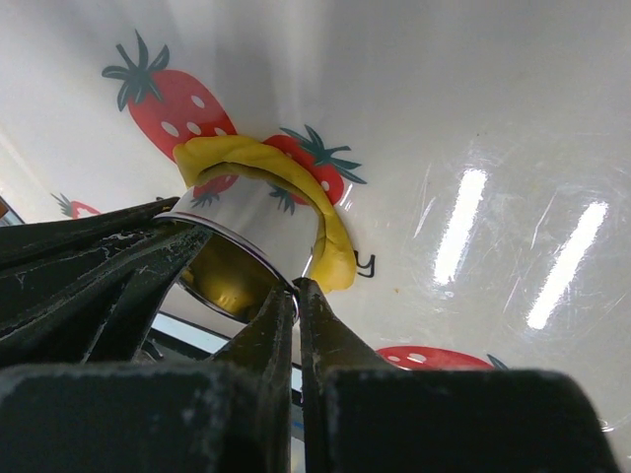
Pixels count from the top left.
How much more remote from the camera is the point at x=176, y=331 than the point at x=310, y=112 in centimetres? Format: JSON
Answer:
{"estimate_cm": 24.6}
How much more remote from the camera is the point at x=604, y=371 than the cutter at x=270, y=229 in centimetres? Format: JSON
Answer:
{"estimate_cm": 2.2}
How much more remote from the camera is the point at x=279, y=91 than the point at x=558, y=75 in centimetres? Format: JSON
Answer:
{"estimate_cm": 3.2}
